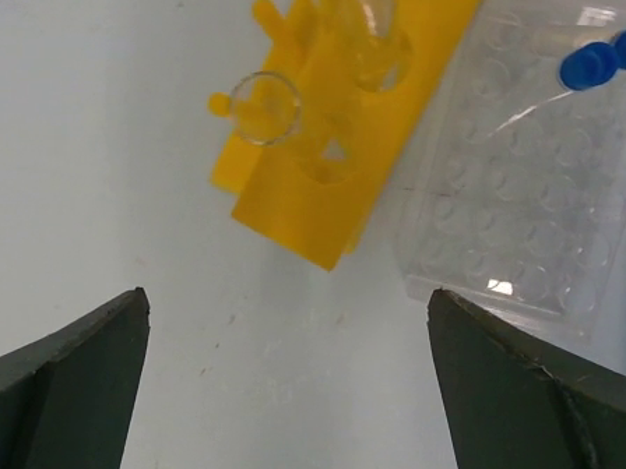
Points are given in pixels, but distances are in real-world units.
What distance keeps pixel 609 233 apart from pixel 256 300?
16.8cm

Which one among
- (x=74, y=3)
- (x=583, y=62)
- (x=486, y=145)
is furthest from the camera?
(x=74, y=3)

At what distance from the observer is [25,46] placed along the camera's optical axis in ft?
0.925

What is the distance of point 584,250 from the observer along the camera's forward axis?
0.252m

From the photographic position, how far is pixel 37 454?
83mm

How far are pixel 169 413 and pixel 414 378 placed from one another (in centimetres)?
12.9

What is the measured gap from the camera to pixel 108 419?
11.5 centimetres

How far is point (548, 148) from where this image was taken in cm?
25.2

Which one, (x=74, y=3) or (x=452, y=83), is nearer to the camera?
(x=452, y=83)

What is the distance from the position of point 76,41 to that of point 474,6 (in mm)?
205

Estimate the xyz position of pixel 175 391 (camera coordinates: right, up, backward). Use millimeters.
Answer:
(-73, -83, -285)

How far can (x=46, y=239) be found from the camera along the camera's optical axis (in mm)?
289

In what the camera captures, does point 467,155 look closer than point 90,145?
Yes

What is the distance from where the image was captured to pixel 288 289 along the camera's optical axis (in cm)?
27.3

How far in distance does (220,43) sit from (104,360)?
197 millimetres

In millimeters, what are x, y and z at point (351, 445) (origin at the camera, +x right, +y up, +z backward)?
(19, -107, -274)

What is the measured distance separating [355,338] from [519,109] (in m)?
0.132

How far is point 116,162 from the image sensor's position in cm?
28.0

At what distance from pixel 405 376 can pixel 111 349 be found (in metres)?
0.181

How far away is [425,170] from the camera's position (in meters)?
0.260

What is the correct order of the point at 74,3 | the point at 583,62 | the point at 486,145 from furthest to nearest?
the point at 74,3
the point at 486,145
the point at 583,62

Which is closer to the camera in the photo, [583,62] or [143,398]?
[583,62]

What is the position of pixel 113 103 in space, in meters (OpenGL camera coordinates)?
(-0.103, 0.067, -0.278)
